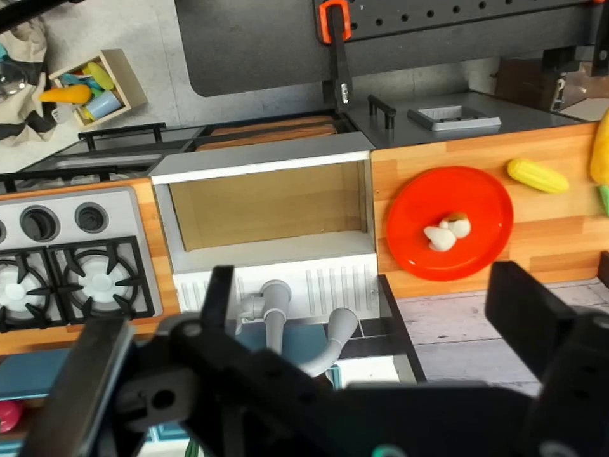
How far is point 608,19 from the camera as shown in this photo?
65.1cm

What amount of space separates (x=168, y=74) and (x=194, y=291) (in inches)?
27.25

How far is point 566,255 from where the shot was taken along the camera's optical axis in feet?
2.459

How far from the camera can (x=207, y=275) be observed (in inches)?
29.78

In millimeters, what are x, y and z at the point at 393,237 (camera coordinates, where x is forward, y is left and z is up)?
(722, -136, -14)

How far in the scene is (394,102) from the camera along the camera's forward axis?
1.222m

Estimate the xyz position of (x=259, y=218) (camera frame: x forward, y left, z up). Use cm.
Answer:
(80.9, 8.0, 1.8)

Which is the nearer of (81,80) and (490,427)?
(490,427)

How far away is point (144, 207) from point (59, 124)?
66.8cm

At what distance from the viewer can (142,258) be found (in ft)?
2.393

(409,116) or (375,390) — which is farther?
(409,116)

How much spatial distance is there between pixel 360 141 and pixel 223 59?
0.262m

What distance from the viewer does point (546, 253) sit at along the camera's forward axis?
0.747 metres

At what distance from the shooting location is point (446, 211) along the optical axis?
0.718m

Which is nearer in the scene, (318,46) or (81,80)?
(318,46)

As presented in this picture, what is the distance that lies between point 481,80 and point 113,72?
0.914 m

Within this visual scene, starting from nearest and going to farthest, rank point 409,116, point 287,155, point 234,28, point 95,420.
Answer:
point 95,420, point 234,28, point 287,155, point 409,116

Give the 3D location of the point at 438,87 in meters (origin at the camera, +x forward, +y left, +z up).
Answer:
(1.228, -0.348, 0.368)

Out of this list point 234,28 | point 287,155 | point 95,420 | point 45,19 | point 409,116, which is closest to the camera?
point 95,420

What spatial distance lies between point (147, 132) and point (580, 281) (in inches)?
37.72

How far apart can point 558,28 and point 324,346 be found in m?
0.554

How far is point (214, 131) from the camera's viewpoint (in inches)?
47.52

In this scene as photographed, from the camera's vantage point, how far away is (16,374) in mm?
715
